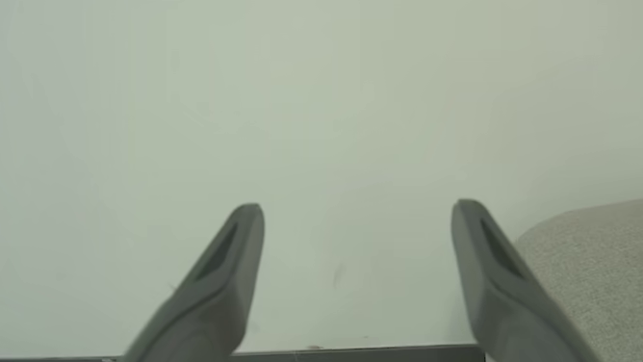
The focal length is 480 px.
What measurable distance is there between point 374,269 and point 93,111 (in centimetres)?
41.5

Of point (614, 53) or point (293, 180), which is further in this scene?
point (293, 180)

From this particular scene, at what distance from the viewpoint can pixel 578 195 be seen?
533 millimetres

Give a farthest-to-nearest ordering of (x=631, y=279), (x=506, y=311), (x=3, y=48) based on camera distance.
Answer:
(x=3, y=48)
(x=631, y=279)
(x=506, y=311)

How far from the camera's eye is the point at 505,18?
46.3 cm

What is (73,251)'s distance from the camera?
0.732 metres

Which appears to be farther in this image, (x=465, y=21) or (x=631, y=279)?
(x=465, y=21)

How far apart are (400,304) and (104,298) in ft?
1.563

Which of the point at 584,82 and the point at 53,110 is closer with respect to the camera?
the point at 584,82

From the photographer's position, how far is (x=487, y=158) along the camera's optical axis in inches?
21.03

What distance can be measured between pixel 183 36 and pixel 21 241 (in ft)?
1.486

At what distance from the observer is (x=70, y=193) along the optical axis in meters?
0.679

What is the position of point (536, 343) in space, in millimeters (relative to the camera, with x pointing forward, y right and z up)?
(71, 33, -25)

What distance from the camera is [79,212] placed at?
0.692 m

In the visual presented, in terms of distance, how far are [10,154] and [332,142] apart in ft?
1.501

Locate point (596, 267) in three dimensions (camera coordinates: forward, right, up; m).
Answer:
(0.348, 0.205, -0.064)

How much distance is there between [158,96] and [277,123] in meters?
0.149

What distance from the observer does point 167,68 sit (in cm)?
55.9

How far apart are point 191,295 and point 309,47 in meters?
0.462

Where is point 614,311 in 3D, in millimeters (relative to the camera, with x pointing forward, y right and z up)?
(306, 194, -86)

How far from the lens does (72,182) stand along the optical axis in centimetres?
66.8

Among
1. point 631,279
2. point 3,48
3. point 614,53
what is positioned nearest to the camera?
point 631,279

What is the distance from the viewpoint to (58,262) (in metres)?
0.751
